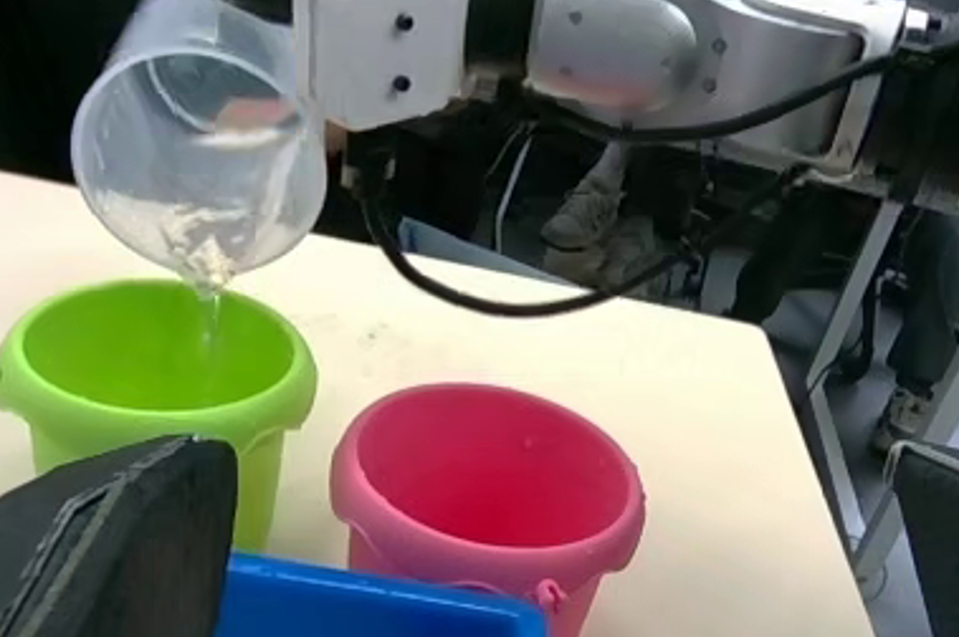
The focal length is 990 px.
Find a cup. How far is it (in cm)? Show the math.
Position in the image: (203, 130)
Opposite edges: (101, 76), (318, 206)
Apparent span = sqrt((318 - 101)**2 + (206 - 76)**2) = 253 px
Real span ~ 8.0 cm
Depth = focal length * real span / apparent span = 990 * 8.0 / 253 = 31.3 cm
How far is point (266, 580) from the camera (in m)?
0.288
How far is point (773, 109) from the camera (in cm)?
31.1
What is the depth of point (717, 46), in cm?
31.3
